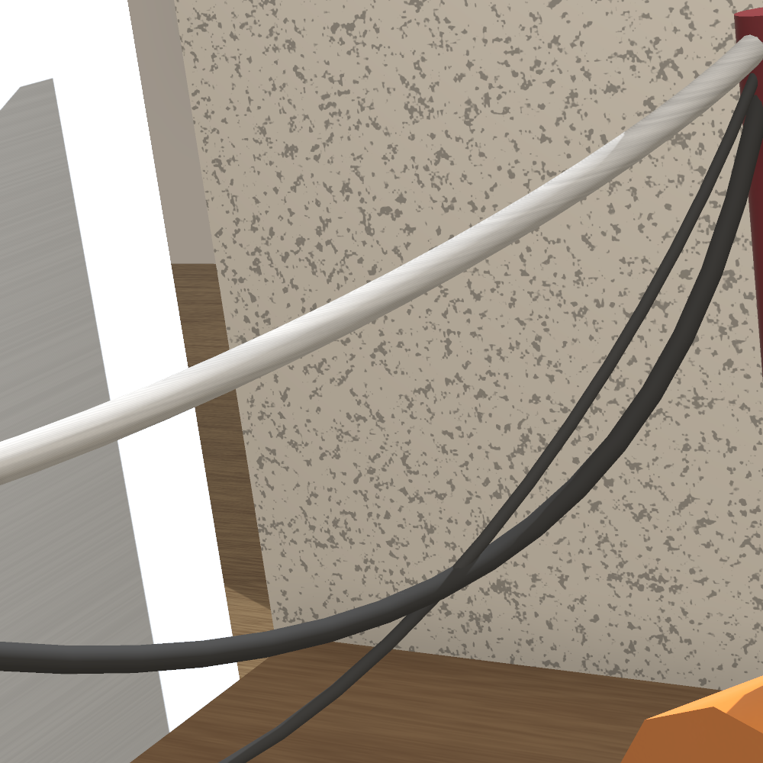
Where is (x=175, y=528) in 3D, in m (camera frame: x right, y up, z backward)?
(-0.098, -0.070, -0.906)

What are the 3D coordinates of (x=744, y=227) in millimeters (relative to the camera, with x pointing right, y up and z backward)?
(137, 58, -723)

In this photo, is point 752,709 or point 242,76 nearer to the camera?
point 752,709

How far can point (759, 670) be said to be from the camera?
30.65 inches

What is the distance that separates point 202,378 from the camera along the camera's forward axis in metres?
0.412

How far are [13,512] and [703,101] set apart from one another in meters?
0.411

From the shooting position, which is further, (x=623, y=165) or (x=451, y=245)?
(x=623, y=165)

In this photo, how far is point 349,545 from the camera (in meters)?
0.868

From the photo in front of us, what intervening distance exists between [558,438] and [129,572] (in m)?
0.427

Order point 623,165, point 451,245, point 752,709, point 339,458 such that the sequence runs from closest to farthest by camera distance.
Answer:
point 752,709
point 451,245
point 623,165
point 339,458

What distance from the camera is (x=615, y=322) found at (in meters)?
0.763

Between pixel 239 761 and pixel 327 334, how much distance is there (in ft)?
0.325

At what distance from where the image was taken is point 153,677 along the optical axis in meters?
0.896

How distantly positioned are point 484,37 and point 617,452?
0.297m

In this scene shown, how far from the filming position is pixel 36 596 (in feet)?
2.704

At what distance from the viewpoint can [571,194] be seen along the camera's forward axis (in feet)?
1.563

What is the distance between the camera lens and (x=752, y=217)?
0.536m

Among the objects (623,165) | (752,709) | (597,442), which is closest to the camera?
(752,709)

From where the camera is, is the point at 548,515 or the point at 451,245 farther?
the point at 548,515

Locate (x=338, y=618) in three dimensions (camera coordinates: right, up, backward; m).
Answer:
(-0.010, -0.056, -0.449)

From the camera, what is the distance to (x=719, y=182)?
2.371 feet

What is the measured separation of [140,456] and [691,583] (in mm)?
262

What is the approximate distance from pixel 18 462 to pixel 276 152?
453mm
